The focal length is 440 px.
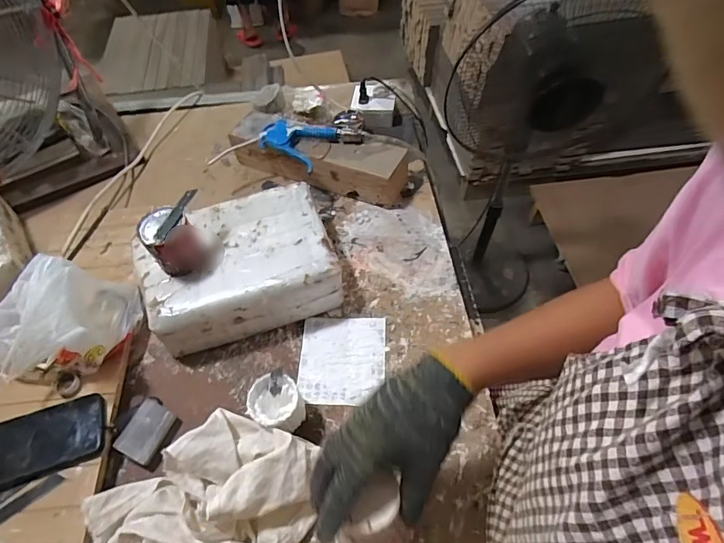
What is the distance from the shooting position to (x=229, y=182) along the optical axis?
0.841 metres

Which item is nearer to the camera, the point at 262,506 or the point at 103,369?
the point at 262,506

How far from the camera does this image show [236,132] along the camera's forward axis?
2.700 feet

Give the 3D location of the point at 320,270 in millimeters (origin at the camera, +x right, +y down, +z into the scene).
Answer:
(-57, -2, 593)

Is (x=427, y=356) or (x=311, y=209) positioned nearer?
(x=427, y=356)

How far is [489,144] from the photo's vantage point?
1.624 meters

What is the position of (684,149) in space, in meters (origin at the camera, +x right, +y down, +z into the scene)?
(1.286, -0.490, 1.860)

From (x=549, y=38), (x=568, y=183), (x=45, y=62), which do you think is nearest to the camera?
(x=45, y=62)

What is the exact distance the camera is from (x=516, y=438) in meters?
0.409

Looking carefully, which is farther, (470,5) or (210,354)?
(470,5)

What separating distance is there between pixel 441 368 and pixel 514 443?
0.101 m

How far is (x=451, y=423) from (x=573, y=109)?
0.724 m

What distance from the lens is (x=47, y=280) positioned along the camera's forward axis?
56.4cm

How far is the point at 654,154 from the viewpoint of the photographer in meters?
1.850

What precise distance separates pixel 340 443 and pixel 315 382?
0.732 feet

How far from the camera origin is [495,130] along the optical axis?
1.562 metres

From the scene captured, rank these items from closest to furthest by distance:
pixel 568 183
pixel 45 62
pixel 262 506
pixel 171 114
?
pixel 262 506 < pixel 45 62 < pixel 171 114 < pixel 568 183

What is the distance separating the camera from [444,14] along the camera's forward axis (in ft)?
5.921

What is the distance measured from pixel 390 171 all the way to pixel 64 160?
0.678 metres

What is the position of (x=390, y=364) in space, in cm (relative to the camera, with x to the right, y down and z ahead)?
(3.7, 12.7, 60.3)

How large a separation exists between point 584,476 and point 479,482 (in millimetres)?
316

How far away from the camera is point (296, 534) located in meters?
0.479

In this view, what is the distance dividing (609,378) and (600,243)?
144.0 centimetres
